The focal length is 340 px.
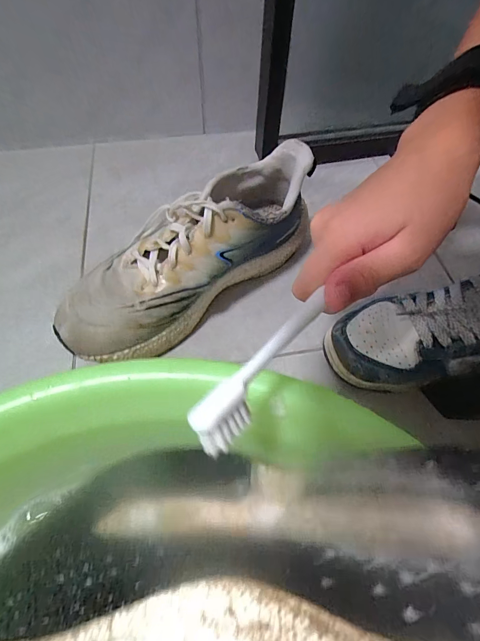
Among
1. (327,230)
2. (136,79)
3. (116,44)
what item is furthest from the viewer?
(136,79)

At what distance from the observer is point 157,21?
1.295 ft

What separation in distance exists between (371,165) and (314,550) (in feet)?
1.697

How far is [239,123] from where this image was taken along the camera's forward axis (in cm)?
64.2

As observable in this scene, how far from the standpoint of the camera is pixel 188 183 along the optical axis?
47.6 centimetres

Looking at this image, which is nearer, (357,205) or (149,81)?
(357,205)

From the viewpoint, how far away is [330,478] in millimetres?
133

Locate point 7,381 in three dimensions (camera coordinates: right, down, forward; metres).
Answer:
(-0.213, 0.055, 0.307)

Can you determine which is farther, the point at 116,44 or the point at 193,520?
the point at 116,44

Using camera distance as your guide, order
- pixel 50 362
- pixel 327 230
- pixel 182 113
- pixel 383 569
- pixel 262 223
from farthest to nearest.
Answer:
pixel 182 113 > pixel 50 362 > pixel 262 223 > pixel 327 230 > pixel 383 569

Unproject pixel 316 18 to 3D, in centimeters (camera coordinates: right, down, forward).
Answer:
(8.2, -32.4, 36.6)

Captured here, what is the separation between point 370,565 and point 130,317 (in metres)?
0.233

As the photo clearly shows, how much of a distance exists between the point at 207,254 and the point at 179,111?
42.5 centimetres

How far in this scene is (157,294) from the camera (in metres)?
0.279

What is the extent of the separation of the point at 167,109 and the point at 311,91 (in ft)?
0.780

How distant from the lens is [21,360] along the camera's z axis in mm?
318

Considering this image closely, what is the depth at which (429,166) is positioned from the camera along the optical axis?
16.8 centimetres

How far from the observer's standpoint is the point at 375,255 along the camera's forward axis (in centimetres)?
16.2

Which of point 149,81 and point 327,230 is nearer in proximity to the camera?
point 327,230

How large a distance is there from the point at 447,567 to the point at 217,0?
0.544m

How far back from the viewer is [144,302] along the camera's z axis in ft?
0.906

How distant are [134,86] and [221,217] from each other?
0.389 m

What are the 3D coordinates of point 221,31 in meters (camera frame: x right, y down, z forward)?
(-0.024, -0.374, 0.439)
